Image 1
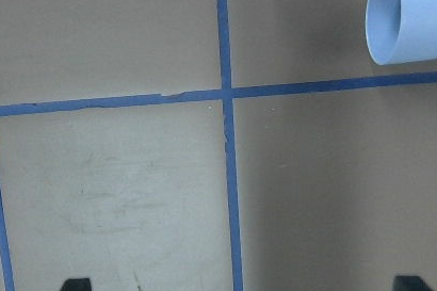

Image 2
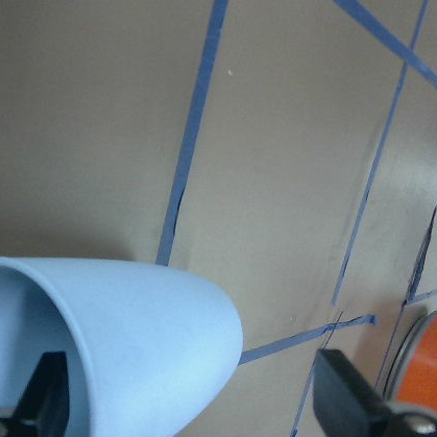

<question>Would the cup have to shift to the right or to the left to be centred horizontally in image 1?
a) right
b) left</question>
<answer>b</answer>
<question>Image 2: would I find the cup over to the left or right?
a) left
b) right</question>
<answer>a</answer>
